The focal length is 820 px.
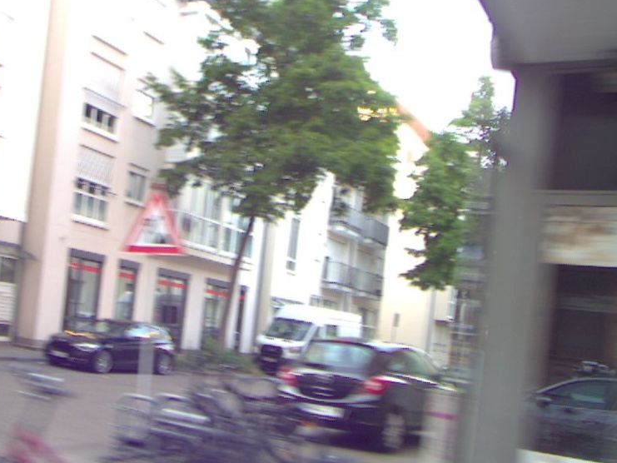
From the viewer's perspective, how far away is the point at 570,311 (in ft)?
21.1

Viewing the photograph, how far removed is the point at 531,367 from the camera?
6.17 meters

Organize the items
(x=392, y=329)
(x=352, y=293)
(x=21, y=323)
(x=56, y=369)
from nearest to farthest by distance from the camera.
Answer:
(x=56, y=369) → (x=21, y=323) → (x=352, y=293) → (x=392, y=329)

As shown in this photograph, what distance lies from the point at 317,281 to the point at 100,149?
1733cm

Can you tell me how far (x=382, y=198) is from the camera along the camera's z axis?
2518 centimetres

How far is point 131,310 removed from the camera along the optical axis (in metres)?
27.6

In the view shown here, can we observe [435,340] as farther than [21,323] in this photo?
Yes

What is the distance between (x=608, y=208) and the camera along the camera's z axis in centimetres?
616

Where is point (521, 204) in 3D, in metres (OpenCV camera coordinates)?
(1.50, -0.16, 6.37)

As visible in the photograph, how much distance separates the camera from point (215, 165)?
25.3 m

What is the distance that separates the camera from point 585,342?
20.5ft

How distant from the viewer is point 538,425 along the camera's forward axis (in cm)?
641

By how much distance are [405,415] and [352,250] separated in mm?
33752

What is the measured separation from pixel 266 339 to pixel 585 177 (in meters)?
24.7

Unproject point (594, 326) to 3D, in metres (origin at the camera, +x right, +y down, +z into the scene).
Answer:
(2.02, 0.68, 6.32)

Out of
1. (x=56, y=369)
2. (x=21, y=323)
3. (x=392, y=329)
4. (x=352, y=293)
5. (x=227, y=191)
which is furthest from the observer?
(x=392, y=329)

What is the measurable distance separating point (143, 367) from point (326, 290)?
797 inches

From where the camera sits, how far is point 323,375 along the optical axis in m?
11.0

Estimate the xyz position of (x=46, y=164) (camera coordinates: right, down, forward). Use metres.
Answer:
(-7.81, -1.97, 23.92)

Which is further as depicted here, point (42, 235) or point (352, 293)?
point (352, 293)

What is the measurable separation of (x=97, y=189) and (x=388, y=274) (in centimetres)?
3077

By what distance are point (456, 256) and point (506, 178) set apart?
125ft

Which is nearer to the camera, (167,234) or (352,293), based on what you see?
(167,234)
